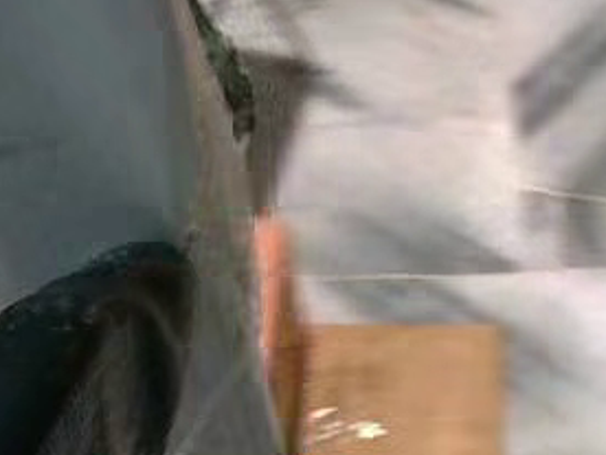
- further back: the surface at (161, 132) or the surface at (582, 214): The surface at (582, 214).
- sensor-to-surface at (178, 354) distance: 94 mm.
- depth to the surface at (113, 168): 99 mm.
